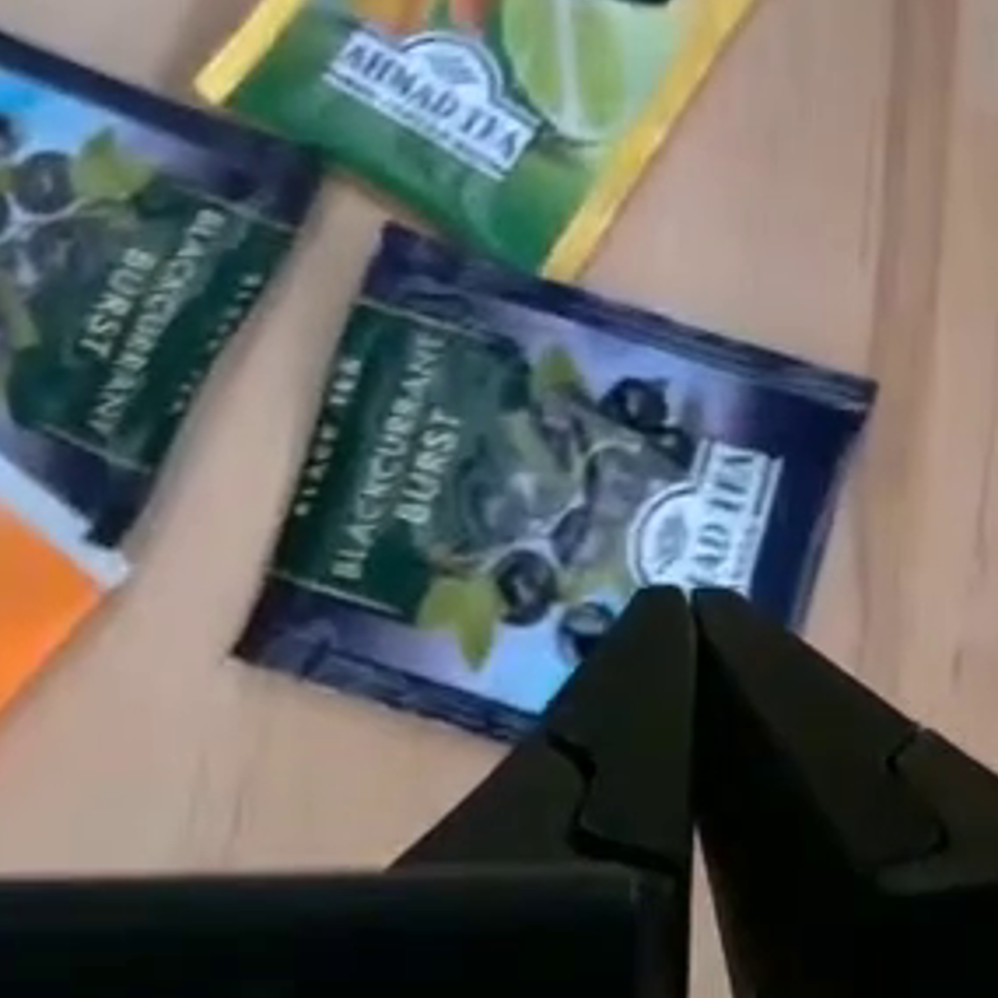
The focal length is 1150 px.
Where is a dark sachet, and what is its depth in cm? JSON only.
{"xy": [569, 453], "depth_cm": 16.1}
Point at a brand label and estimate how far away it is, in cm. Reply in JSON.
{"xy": [421, 78], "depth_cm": 17.5}
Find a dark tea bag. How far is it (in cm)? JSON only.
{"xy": [26, 225], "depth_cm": 16.4}
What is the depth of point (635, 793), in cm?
6.7
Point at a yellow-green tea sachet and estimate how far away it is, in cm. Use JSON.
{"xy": [484, 33], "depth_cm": 17.8}
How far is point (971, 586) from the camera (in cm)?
16.4
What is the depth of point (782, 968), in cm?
7.5
